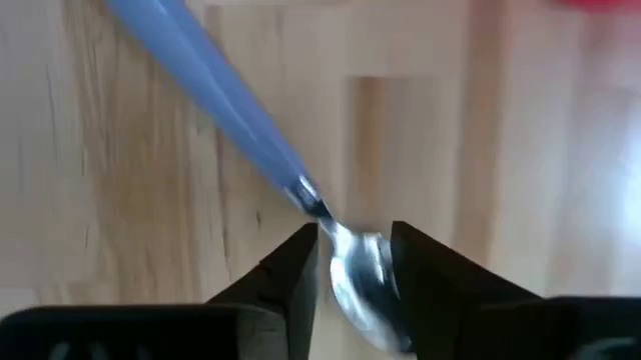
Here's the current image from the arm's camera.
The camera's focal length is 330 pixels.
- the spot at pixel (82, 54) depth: 10.9 cm
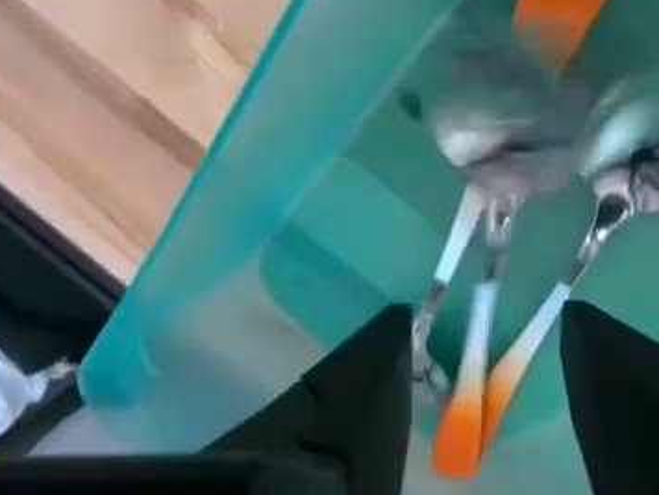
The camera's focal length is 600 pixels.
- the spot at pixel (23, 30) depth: 22.3 cm
